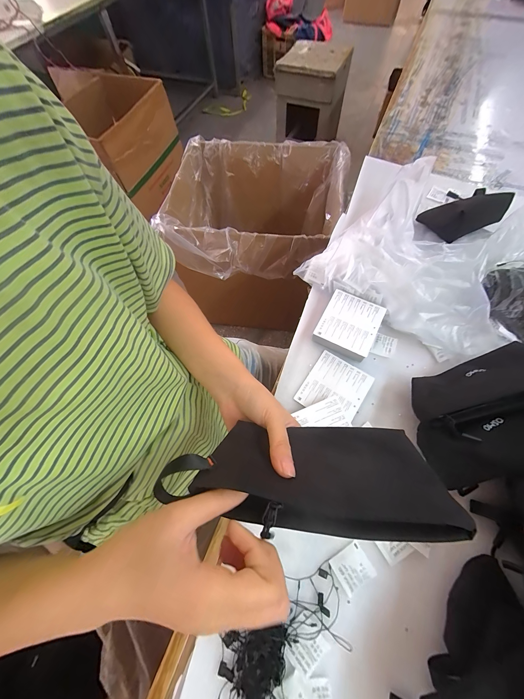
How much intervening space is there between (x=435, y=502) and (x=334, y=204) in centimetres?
94.8

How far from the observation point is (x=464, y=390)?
0.32 m

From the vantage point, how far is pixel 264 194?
1095 millimetres

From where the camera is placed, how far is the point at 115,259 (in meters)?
0.23

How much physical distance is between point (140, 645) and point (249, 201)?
1.37 meters

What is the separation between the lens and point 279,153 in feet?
3.19

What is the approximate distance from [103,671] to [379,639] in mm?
424

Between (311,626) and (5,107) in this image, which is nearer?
(5,107)

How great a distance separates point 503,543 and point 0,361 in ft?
1.70

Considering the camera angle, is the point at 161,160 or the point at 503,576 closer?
the point at 503,576

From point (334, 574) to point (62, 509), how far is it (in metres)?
0.30

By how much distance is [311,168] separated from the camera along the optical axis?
0.96 m

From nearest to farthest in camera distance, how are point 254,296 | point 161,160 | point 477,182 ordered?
point 477,182 < point 254,296 < point 161,160

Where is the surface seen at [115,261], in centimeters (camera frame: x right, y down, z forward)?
(-13.8, -8.3, 23.1)

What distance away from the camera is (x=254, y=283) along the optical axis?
1.21 metres

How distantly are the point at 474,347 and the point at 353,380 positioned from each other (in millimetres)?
174

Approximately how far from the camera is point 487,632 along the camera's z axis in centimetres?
23.6

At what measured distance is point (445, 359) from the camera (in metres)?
0.40

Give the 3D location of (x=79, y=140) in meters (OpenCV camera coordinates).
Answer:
(-0.131, -0.149, 0.175)

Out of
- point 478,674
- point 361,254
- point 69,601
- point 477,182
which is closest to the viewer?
point 69,601

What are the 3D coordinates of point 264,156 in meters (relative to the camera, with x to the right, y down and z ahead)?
(0.010, -0.781, 0.991)

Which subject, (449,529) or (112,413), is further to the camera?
(112,413)

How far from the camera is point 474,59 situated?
80.4 cm
